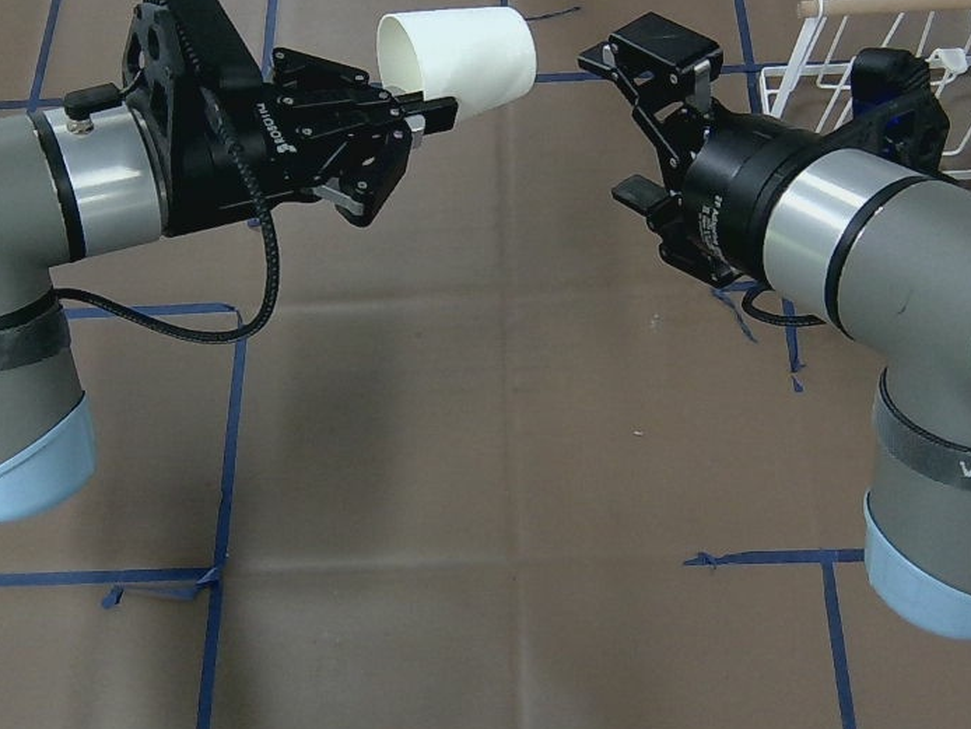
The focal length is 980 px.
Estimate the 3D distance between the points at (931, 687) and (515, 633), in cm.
31.5
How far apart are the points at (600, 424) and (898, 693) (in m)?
0.301
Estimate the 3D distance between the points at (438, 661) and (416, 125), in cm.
42.9
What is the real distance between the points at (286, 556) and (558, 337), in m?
0.296
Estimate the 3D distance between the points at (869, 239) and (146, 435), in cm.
65.9
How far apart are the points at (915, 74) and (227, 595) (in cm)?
62.7
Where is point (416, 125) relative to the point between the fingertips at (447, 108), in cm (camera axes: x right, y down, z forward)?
-1.6, 1.7, -3.6
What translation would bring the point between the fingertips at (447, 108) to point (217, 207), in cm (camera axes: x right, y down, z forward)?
-11.4, 7.0, -9.2
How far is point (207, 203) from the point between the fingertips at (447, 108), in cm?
16.7
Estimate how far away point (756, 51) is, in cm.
98.5
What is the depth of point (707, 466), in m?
0.808
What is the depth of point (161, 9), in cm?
45.7
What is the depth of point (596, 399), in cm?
83.9
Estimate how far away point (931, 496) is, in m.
0.398
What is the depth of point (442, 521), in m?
0.803
